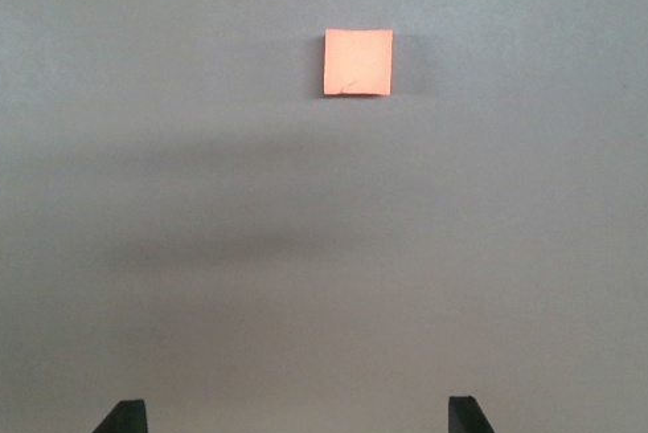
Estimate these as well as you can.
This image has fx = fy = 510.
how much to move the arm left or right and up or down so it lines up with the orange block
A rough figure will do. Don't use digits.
Right: thirty-nine millimetres, up: one hundred seventy-seven millimetres
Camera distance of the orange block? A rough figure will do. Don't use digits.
Five hundred six millimetres
